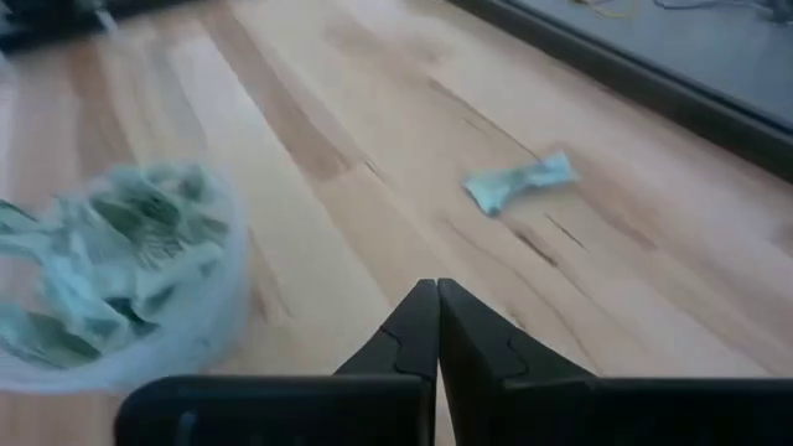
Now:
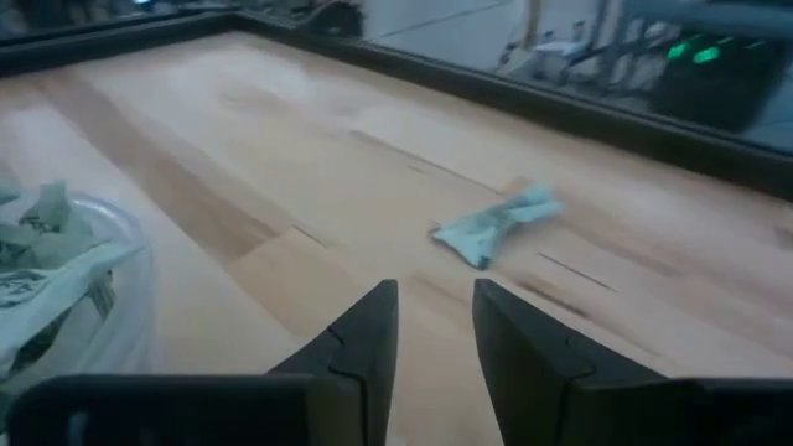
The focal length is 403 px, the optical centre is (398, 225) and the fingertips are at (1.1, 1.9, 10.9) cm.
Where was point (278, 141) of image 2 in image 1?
[367, 83]
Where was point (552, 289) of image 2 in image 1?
[539, 241]
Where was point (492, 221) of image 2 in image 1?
[510, 180]
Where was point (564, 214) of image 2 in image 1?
[581, 183]
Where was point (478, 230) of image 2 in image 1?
[497, 186]
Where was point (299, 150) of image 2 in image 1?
[381, 93]
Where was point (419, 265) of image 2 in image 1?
[445, 206]
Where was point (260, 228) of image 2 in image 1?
[340, 158]
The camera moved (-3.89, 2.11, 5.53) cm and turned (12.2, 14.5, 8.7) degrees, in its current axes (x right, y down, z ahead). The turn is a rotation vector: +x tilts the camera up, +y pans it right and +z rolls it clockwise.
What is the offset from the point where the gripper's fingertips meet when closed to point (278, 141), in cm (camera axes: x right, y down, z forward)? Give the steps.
In image 1: (367, 83)
Lens distortion: small
With the camera's turn undone = (367, 83) rotated by (-12.2, -14.5, -8.7) degrees = (249, 183)
Parallax in y = 183 − 141 = 42 px
Pixels from centre = 183 − 225 = -42 px
Depth = (focal length × move down − pixels from centre × move ahead) / parallax = (403 × 2.11 − (-42) × 5.53) / 42 = (850.33 − (-232.26)) / 42 = 1082.59 / 42 = 25.8 cm
Right of the camera = (x − centre x) × depth / focal length = (278 − 398) × 25.8 / 403 = -7.7 cm
Down from the camera = (y − centre y) × depth / focal length = (141 − 225) × 25.8 / 403 = -5.4 cm
From the fingertips = (right, down, depth) − fingertips = (-7.7, -5.4, 25.8) − (1.1, 1.9, 10.9) = (-8.8, -7.3, 14.9) cm
Between the fingers? no
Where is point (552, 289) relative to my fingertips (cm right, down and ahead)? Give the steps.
In image 1: (539, 241)
Lens distortion: small
With the camera's turn undone = (539, 241) rotated by (-12.2, -14.5, -8.7) degrees = (441, 312)
Parallax in x = 441 − 552 = -111 px
Pixels from centre = 441 − 398 = 43 px
Depth = (focal length × move right − pixels from centre × move ahead) / parallax = (403 × (-3.89) − 43 × 5.53) / (-111) = (-1567.67 − 237.79) / (-111) = -1805.46 / (-111) = 16.3 cm
Right of the camera = (x − centre x) × depth / focal length = (552 − 398) × 16.3 / 403 = 6.2 cm
Down from the camera = (y − centre y) × depth / focal length = (289 − 225) × 16.3 / 403 = 2.6 cm
From the fingertips = (right, down, depth) − fingertips = (6.2, 2.6, 16.3) − (1.1, 1.9, 10.9) = (5.1, 0.7, 5.4) cm
Between the fingers? no
